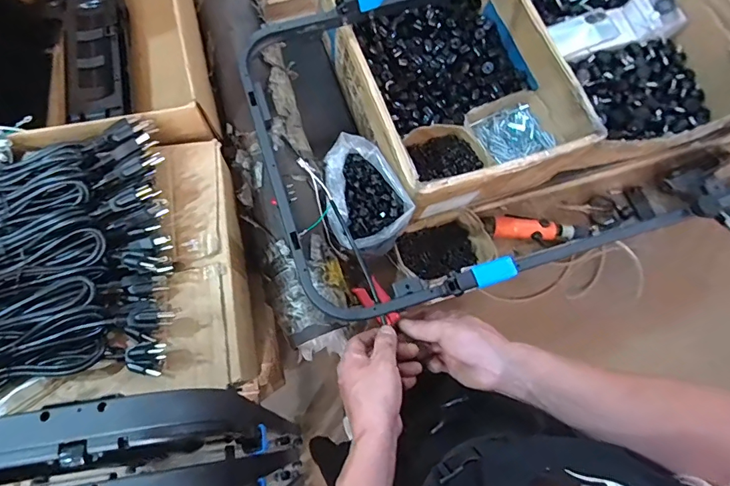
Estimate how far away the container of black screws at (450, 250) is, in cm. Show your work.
Endpoints: (396, 265), (491, 232)
True size ≈ 18.9 cm
Apparent size = √((491 − 396)² + (265 − 232)²) = 101 px
Focal length ≈ 430 px
Depth = focal length × true size ÷ apparent size = 430 × 18.9 ÷ 101 = 80.5 cm
